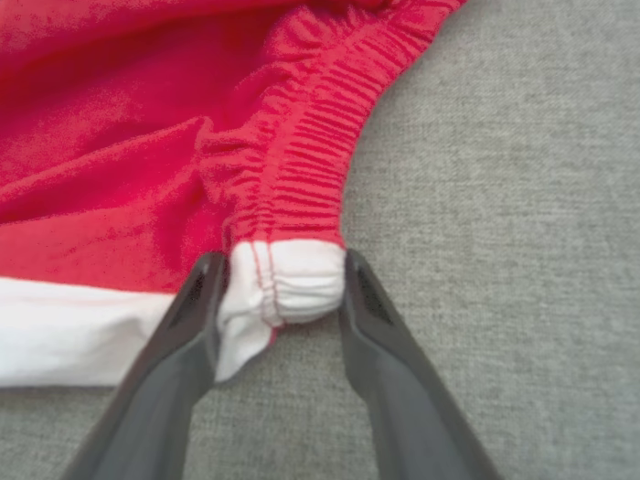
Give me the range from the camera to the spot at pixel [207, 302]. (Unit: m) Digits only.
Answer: 0.088
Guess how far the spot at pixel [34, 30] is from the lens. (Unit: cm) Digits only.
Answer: 10.6
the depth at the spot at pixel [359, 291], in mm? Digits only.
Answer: 95
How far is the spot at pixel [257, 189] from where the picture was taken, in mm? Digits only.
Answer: 109
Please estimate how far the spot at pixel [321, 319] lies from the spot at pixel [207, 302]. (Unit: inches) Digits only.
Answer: 1.2
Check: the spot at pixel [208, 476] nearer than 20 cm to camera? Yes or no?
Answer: Yes
